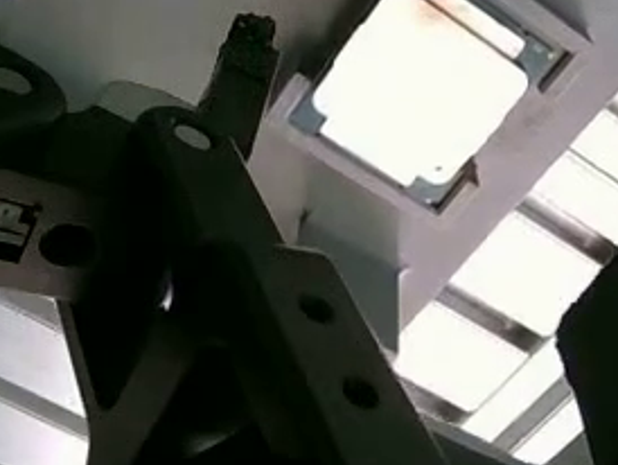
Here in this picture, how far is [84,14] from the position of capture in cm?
23.4

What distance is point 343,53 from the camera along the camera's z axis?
21.9 cm

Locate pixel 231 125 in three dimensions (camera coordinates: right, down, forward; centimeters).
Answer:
(-1.1, -1.5, 12.7)

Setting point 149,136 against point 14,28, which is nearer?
point 149,136

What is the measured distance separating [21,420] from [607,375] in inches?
9.56

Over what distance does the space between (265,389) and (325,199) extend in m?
0.177

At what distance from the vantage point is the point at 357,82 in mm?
223

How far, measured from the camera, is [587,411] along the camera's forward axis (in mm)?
134

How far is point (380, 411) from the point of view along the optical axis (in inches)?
3.05

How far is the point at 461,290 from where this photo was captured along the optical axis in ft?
0.920

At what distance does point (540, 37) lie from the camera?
0.217 meters

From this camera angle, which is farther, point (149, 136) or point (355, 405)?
point (149, 136)

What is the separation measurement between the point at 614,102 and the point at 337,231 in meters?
0.086

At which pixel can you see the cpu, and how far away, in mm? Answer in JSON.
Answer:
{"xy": [413, 84], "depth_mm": 221}

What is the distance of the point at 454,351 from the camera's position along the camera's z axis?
293 millimetres

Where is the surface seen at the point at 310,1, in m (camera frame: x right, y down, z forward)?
(0.001, -0.058, 0.227)

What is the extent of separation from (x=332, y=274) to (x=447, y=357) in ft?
0.683

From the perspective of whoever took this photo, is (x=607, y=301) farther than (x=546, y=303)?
No
